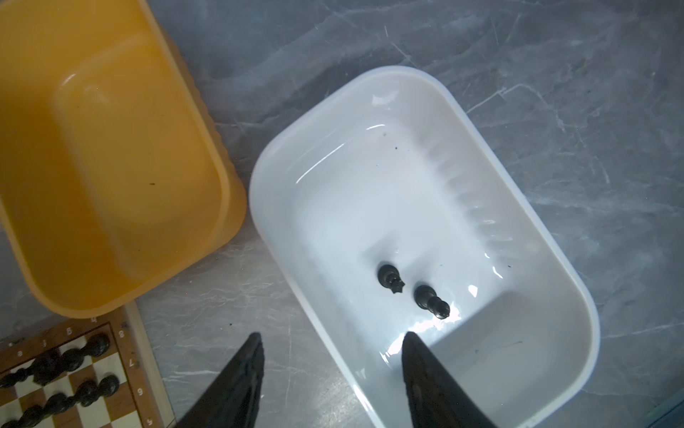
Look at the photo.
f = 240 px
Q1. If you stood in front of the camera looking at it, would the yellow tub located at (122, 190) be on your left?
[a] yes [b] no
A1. b

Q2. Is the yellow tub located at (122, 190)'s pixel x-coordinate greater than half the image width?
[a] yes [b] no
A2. b

